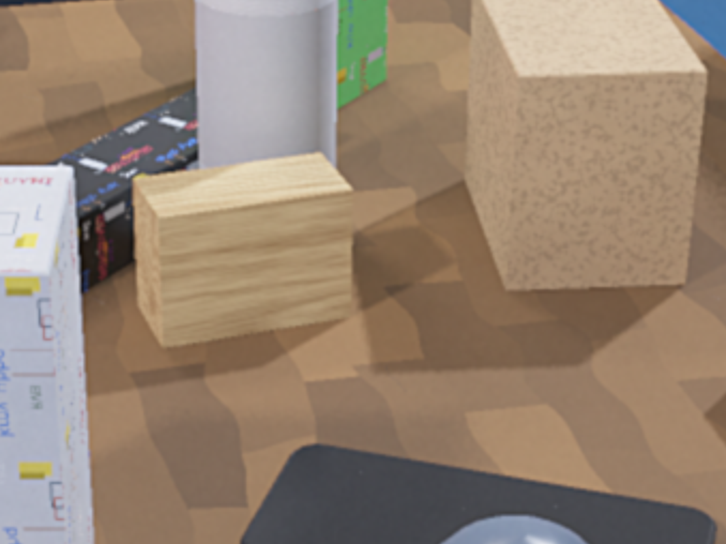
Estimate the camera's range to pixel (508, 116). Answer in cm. 83.2 cm
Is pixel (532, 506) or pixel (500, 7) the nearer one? pixel (532, 506)
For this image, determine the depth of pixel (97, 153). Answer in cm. 88.5 cm
